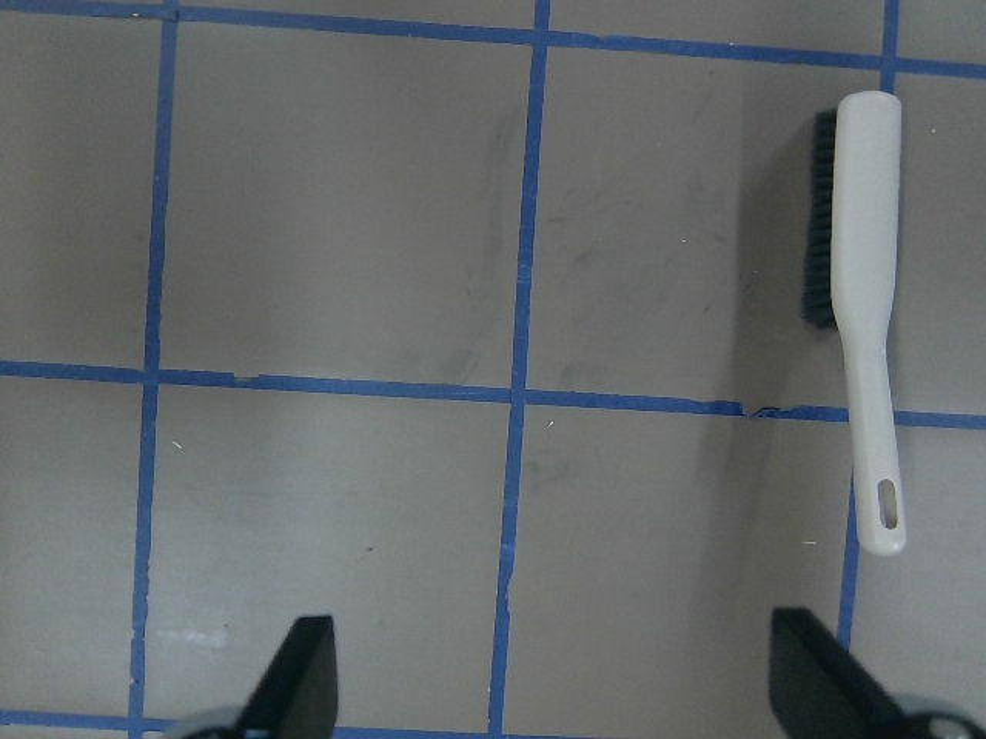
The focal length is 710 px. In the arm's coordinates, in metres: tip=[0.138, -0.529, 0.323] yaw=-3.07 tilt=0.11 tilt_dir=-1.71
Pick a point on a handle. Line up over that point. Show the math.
Handle: pixel (882, 530)
Where the gripper would land: (505, 464)
Offset right in the image ≈ 0.209 m
Offset up in the image ≈ -0.031 m
Image right, in the arm's axes = (cos(yaw), sin(yaw)) = (cos(-3.07), sin(-3.07)) = (-0.997, -0.072)
Image up, in the arm's axes = (-sin(yaw), cos(yaw)) = (0.072, -0.997)
Move = offset right × image right + offset up × image up = 0.209 × (-0.997, -0.072) + (-0.031) × (0.072, -0.997) = (-0.211, 0.016) m
Target = tip + move = (0.138, -0.529) + (-0.211, 0.016) = (-0.073, -0.513) m
Distance to move = √((-0.211)² + 0.016²) = 0.212 m
Already lined up (within 0.02 m)? 0.212 ≥ 0.02, so no
